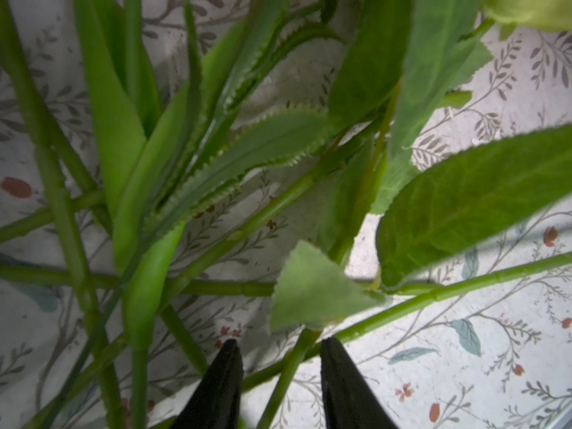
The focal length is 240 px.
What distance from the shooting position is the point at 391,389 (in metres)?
0.129

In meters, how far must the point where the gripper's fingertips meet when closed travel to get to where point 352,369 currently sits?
0.031

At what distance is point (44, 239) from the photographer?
8.5 cm

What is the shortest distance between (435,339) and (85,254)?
0.170 metres

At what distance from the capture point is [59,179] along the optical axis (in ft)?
0.268

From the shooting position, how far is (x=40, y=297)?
8.7 centimetres

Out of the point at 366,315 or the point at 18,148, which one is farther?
the point at 366,315

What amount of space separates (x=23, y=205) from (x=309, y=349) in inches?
4.88

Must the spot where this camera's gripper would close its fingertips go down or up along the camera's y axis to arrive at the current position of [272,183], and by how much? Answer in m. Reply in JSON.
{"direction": "up", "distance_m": 0.063}

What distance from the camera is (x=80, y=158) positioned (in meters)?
0.085

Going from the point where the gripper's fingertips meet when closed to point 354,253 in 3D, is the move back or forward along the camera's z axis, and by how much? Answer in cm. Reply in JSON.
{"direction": "forward", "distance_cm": 2.1}

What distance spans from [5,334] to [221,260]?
8.1cm

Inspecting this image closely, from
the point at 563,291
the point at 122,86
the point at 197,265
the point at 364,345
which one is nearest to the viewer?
the point at 122,86

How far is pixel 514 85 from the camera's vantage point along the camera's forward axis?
12.9 cm

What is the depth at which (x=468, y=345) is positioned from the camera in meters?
0.139

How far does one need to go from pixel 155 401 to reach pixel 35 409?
0.140 ft

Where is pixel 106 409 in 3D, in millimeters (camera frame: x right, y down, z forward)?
(-71, 72, 93)

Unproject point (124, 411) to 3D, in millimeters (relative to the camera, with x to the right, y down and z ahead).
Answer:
(-65, 75, 95)

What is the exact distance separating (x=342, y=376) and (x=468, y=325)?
0.107 meters

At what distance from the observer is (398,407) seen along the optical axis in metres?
0.132

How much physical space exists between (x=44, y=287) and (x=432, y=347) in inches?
7.10

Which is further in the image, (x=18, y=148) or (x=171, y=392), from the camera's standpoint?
(x=171, y=392)

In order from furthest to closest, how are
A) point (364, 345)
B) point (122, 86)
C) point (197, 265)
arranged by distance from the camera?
1. point (364, 345)
2. point (197, 265)
3. point (122, 86)

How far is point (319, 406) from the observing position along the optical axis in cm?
12.0

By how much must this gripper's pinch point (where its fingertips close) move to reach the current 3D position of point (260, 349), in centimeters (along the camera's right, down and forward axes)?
(-0.9, 0.7, 1.4)

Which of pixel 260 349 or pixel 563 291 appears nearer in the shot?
pixel 260 349

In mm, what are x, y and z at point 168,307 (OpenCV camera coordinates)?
(-47, 35, 95)
